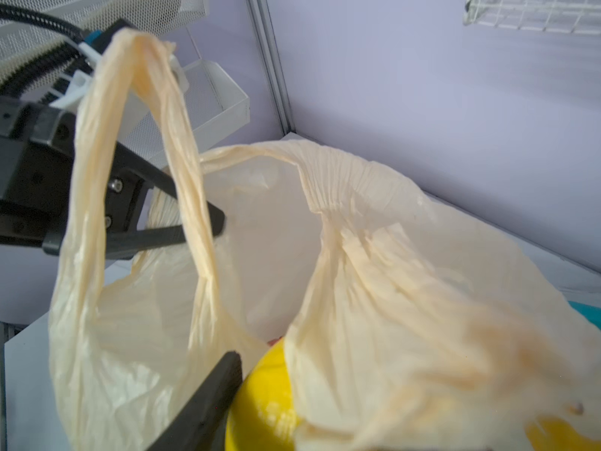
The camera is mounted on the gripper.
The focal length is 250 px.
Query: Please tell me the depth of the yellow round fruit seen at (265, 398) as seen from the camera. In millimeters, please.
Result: 72mm.
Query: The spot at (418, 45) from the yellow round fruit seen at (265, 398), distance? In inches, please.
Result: 17.2in.
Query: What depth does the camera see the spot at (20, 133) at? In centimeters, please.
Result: 12.4cm.
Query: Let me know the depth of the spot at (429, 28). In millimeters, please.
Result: 324mm.
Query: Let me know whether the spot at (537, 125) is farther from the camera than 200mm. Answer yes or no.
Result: Yes.
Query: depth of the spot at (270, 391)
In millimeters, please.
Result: 73mm.
